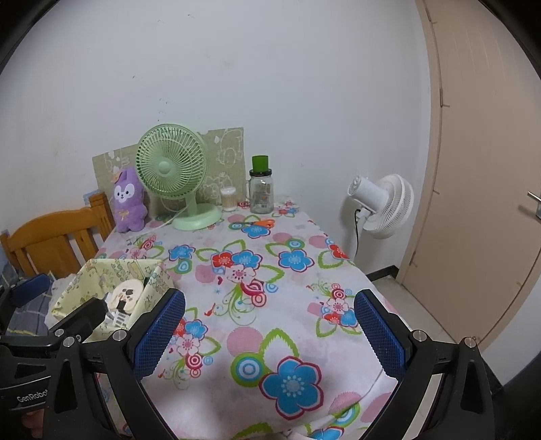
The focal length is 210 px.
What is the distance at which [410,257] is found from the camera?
3.827 ft

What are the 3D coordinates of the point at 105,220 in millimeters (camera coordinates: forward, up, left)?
(619, 43, 628)

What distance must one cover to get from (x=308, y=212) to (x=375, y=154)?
0.44 m

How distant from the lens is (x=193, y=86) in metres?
0.55

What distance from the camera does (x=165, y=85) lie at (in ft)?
1.68

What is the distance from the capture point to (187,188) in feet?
1.74

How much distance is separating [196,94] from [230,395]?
2.601 feet

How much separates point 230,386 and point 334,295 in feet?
0.80

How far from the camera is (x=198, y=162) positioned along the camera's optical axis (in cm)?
49.3

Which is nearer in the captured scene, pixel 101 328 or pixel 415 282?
pixel 101 328

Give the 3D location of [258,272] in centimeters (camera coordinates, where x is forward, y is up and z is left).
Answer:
(43.6, -8.7, 2.1)

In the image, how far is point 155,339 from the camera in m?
0.07

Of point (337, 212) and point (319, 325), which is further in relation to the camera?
point (337, 212)

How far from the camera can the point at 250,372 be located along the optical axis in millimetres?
245

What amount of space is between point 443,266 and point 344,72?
3.813 ft

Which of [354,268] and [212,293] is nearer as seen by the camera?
[212,293]

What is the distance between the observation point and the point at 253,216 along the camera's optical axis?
0.67 meters

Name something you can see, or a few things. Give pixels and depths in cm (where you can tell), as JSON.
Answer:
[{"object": "yellow printed storage box", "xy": [101, 271], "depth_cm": 32.2}, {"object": "door", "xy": [490, 169]}]
